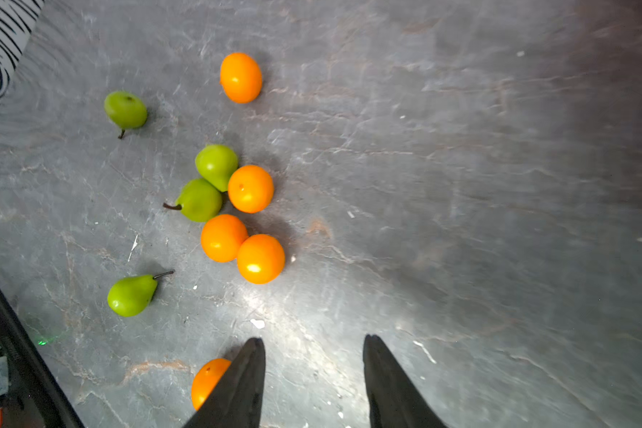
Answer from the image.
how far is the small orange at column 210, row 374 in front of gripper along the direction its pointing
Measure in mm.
Estimated 41 mm.
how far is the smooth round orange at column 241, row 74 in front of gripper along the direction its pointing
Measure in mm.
Estimated 142 mm.
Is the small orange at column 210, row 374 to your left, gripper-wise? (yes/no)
Yes.
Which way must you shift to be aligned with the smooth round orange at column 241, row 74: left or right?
Looks like left.
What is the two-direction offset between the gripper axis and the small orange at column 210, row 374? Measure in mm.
To center the small orange at column 210, row 374 on the tool axis, the gripper moves 68 mm left and 82 mm down.
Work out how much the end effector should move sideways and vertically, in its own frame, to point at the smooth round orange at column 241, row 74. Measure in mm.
Move the gripper 50 mm left and 90 mm up.
